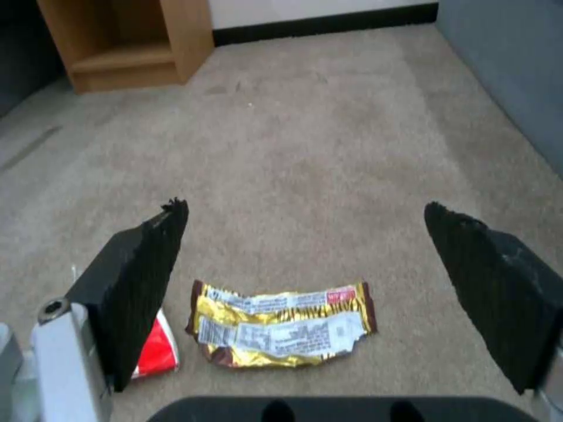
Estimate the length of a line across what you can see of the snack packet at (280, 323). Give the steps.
Actual span ≈ 20.4 cm
Endpoints: (188, 323), (376, 325)
Span in pixels = √((376 - 188)² + (325 - 323)²) = 188 px
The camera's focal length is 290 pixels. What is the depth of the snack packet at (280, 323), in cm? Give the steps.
Depth = focal length × actual span / span in pixels = 290 × 20.4 / 188 = 31.5 cm
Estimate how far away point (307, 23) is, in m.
1.101
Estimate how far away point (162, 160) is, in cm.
61.9
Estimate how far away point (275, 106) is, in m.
0.730
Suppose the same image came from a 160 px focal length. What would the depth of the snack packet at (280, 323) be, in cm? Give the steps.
Depth = focal length × actual span / span in pixels = 160 × 20.4 / 188 = 17.4 cm
